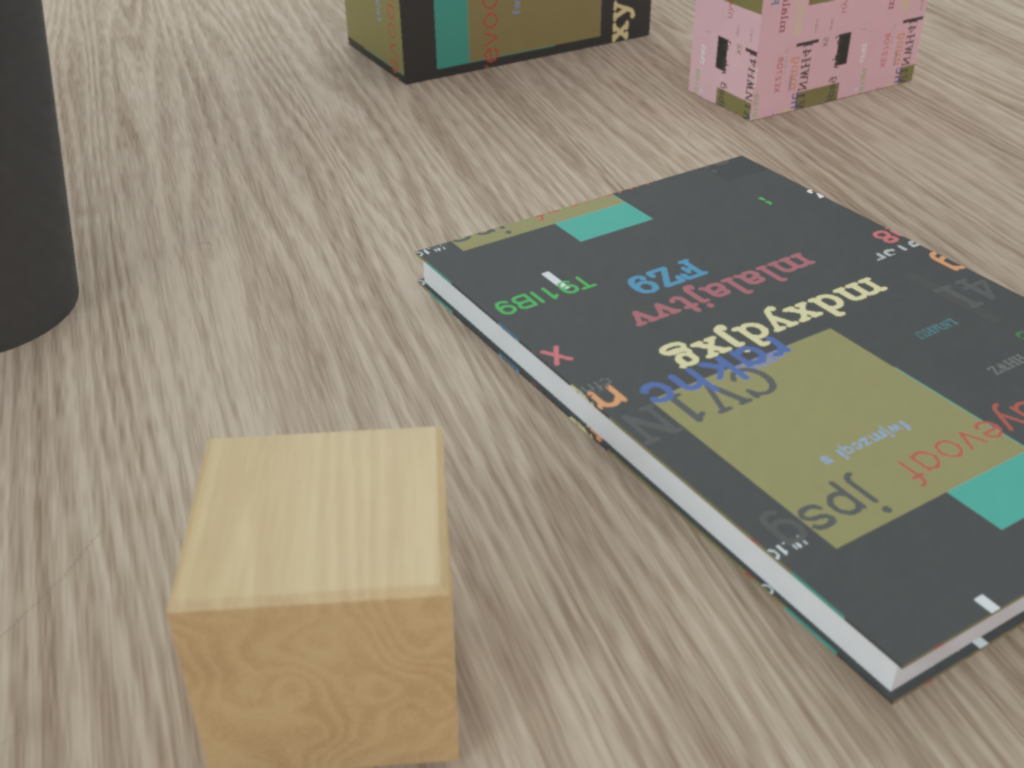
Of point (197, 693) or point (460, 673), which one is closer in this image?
point (197, 693)

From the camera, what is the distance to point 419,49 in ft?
1.588

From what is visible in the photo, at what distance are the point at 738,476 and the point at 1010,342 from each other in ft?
0.318

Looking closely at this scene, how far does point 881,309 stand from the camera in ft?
1.016

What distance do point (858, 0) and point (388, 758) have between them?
0.366 m

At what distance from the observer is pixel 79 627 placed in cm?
23.1

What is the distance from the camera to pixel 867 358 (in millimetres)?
290

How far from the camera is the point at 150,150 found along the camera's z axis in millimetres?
435

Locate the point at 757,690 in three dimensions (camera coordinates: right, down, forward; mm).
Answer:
(47, 59, 216)

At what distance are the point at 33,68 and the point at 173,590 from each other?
17.6 cm

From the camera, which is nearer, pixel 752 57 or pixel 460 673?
pixel 460 673

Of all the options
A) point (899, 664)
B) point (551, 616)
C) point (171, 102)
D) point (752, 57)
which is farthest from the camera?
point (171, 102)

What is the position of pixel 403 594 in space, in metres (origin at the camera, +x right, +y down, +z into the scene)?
(-0.017, 0.033, 0.178)

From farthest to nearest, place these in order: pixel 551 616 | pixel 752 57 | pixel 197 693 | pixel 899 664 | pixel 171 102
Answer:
1. pixel 171 102
2. pixel 752 57
3. pixel 551 616
4. pixel 899 664
5. pixel 197 693

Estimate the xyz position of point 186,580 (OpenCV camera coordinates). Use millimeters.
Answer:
(-52, 32, 180)

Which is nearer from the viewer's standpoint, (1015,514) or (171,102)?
(1015,514)

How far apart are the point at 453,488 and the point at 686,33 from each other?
0.353 meters

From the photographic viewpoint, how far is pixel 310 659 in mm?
184

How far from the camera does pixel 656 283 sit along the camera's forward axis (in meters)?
0.323

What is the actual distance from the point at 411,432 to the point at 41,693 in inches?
3.49

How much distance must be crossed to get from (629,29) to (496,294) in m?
0.265

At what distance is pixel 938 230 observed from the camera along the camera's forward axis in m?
0.371

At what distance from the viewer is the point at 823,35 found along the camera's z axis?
0.446 m
